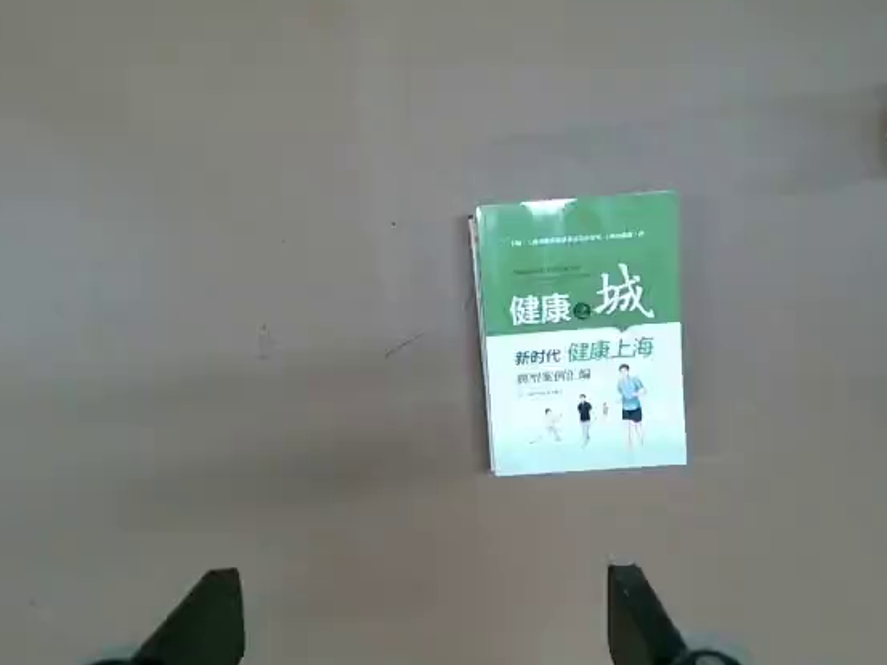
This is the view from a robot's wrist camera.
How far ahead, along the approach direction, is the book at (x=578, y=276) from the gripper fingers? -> 0.393 meters
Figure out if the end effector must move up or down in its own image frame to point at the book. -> up
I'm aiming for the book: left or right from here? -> right
